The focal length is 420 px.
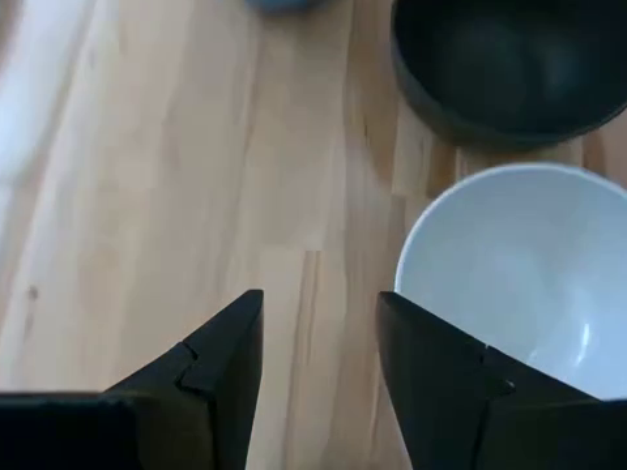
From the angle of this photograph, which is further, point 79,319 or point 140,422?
point 79,319

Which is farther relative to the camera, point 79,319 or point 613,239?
point 79,319

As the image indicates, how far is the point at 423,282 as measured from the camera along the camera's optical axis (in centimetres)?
26.2

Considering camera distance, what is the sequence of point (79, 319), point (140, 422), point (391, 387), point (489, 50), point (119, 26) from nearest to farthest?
point (140, 422) → point (391, 387) → point (79, 319) → point (489, 50) → point (119, 26)

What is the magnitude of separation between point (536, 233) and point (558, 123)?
7.4 cm

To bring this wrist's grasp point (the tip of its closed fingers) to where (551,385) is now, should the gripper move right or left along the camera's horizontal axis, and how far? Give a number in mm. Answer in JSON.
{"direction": "right", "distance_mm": 31}

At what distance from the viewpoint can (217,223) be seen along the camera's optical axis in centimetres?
30.5

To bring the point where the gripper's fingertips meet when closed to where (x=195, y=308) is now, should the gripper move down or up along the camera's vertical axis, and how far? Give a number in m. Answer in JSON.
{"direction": "down", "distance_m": 0.032}

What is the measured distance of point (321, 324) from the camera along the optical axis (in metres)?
0.29

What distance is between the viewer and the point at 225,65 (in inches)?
13.23

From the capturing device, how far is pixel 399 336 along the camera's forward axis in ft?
0.30

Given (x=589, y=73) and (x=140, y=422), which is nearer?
(x=140, y=422)

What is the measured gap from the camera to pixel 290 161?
0.32 meters

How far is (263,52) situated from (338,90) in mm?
70

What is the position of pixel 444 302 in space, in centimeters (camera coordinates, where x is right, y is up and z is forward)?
(8.2, -4.3, 27.1)

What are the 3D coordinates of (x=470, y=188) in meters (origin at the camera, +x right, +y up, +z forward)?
(0.087, 0.026, 0.241)

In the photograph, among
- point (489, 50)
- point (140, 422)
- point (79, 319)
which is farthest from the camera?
point (489, 50)

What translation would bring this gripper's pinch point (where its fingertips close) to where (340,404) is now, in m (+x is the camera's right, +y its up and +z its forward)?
(0.014, -0.090, 0.166)

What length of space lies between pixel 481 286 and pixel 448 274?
2.3 cm

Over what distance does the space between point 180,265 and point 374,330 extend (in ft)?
0.47

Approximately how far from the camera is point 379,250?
300mm

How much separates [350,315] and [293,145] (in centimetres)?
13.2

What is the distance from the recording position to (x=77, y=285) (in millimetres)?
296

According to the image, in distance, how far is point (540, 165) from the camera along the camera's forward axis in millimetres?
236

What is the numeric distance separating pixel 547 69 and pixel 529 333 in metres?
0.19

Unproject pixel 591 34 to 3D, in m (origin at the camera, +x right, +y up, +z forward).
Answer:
(0.185, 0.134, 0.292)

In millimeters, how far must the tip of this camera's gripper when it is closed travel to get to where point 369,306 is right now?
187
